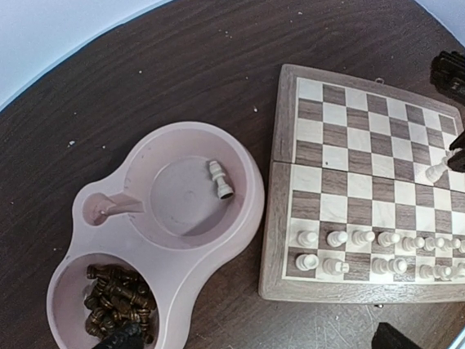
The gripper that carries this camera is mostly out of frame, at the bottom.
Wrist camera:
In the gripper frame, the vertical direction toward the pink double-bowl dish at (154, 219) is down.
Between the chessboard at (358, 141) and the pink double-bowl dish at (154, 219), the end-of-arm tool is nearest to the pink double-bowl dish.
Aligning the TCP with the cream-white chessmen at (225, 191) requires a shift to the left.
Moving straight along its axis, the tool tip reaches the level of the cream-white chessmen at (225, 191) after 0.198 metres.
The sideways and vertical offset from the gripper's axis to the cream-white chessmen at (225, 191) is 0.034 metres to the left and 0.023 metres down.
